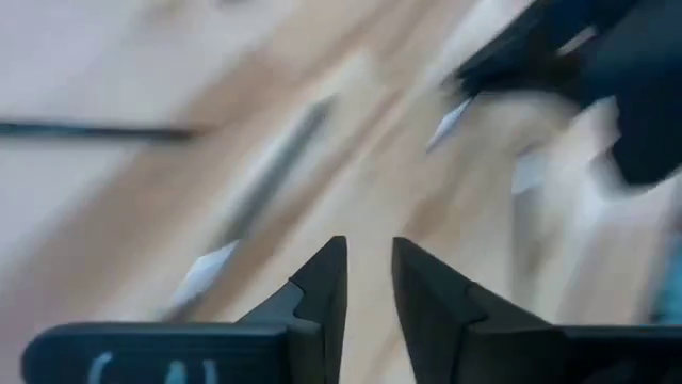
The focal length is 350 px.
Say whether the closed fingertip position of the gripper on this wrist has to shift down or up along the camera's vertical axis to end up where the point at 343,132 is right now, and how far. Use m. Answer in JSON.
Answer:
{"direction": "up", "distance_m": 0.057}

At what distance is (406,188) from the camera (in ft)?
0.74

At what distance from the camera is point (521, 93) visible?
20.8 cm

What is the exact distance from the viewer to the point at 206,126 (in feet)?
0.58

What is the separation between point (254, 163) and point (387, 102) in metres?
0.10

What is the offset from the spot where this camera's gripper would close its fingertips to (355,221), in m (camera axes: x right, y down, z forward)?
(-0.003, -0.003, 0.099)

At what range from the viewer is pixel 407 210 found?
0.736ft

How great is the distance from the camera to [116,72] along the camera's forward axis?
0.16m

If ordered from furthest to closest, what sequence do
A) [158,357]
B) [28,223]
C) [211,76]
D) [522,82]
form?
1. [522,82]
2. [211,76]
3. [28,223]
4. [158,357]

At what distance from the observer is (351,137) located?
0.693 ft

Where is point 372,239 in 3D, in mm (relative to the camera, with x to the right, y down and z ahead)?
(18, 27, 212)

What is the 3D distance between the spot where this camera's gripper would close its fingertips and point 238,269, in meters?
0.10

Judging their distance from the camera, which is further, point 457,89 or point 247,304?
point 457,89

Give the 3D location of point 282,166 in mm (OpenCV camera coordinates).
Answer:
(-34, -16, 192)

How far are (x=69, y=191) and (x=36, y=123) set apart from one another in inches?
1.26

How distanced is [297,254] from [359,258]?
1.52 inches

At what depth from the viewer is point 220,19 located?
0.18m

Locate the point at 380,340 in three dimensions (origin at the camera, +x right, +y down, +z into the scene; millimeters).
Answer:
(23, 89, 210)

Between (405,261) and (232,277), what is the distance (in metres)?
0.12

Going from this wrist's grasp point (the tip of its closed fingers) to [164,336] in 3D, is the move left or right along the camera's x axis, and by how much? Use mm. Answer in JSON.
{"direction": "left", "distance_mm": 28}

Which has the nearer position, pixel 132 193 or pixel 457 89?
pixel 132 193

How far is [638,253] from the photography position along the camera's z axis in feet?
1.08

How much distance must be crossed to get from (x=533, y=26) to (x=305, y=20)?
126 millimetres

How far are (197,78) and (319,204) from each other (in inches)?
3.63

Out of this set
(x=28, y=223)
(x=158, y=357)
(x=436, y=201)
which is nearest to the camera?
(x=158, y=357)

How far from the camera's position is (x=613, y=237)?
1.032 feet

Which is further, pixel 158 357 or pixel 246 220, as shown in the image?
pixel 246 220
